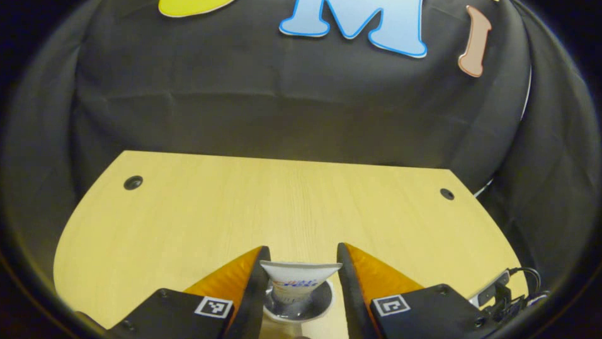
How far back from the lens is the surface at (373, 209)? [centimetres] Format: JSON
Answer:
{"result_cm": 42.3}
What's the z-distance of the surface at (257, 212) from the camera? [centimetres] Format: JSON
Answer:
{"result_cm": 37.9}
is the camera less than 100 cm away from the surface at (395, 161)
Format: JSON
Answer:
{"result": true}
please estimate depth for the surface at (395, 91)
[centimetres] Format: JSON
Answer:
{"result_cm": 47.0}
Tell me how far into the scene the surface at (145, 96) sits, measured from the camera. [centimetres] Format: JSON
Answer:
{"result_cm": 44.1}
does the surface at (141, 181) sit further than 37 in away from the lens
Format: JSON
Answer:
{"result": false}
